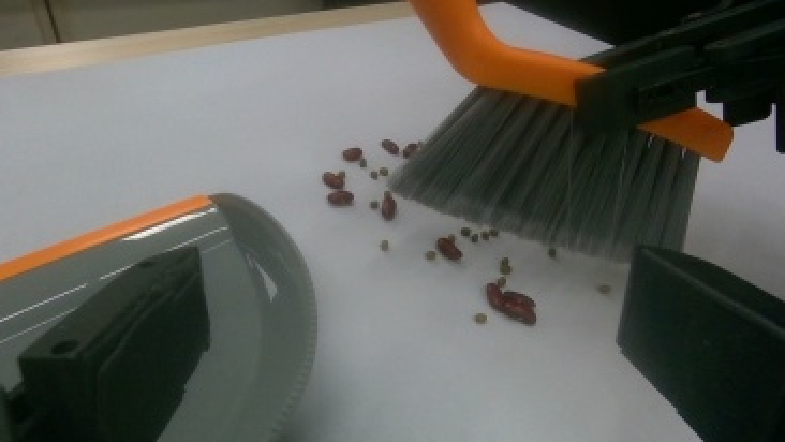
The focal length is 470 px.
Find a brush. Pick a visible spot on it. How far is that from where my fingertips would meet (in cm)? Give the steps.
Where the fingertips would meet: pixel (406, 267), depth ≈ 11.4 cm
Brush: pixel (586, 189), depth ≈ 20.4 cm
Ahead = object depth - fingertip depth = 20.4 - 11.4 = 9.0 cm
Right of the fingertips ≈ 8.7 cm
Down from the fingertips ≈ -2.8 cm
Total distance = sqrt(ahead^2 + right^2 + down^2) = sqrt(9.0^2 + 8.7^2 + (-2.8)^2) = 12.8 cm
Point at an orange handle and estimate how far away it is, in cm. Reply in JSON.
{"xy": [500, 67], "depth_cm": 18.3}
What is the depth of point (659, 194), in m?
0.202
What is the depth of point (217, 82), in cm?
35.2
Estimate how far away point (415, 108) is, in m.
0.366
